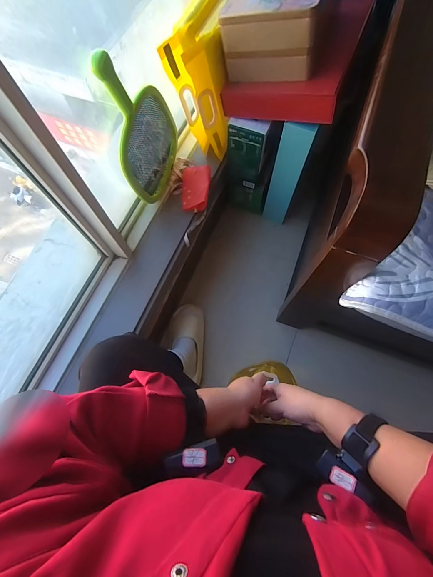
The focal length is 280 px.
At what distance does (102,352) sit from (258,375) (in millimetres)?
259

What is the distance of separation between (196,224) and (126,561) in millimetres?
708

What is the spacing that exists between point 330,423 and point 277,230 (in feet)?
2.51

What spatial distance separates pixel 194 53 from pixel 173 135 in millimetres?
189

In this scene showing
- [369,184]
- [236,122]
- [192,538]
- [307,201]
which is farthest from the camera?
[307,201]

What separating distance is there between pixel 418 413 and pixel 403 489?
27.85 inches

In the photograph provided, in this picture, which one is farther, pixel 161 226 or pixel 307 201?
pixel 307 201

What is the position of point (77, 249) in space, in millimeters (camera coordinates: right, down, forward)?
(-373, -106, 744)

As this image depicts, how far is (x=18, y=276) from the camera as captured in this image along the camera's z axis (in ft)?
2.51

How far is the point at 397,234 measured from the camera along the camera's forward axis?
38.3cm

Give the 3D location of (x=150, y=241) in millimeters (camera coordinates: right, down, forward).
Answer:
(-180, -130, 761)

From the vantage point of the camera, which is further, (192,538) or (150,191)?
(150,191)

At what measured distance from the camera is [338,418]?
37.5 centimetres

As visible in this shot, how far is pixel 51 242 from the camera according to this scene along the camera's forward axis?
0.78 meters

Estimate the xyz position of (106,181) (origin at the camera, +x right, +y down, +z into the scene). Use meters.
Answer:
(-0.253, -0.247, 0.637)

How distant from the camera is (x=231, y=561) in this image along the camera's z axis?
0.609ft

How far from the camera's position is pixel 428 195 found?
1.784ft

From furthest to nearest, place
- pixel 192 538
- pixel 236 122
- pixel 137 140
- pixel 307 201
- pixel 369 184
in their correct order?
pixel 307 201, pixel 236 122, pixel 137 140, pixel 369 184, pixel 192 538

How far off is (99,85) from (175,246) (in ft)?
1.22

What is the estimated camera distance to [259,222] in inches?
41.22

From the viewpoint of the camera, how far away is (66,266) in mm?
749

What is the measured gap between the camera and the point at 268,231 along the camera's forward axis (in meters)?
1.03

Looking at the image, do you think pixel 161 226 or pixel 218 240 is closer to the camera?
pixel 161 226
